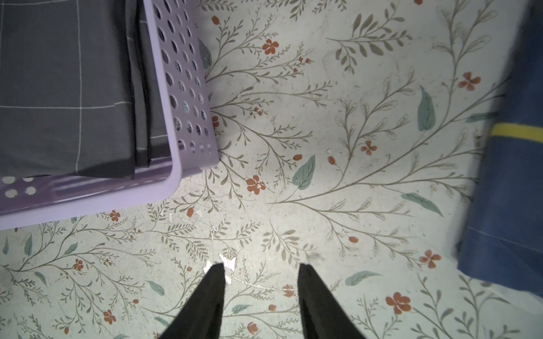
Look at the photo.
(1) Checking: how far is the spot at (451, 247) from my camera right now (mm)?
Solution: The spot at (451, 247) sits about 162mm away.
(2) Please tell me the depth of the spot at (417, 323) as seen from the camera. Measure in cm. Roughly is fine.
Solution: It's 17cm away.
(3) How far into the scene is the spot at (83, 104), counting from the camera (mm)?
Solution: 179mm, roughly.
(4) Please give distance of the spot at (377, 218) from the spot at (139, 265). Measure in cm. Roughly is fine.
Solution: approx 27cm
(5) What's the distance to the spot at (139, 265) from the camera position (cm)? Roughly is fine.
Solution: About 23cm from the camera.
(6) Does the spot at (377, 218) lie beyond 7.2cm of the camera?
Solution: Yes.
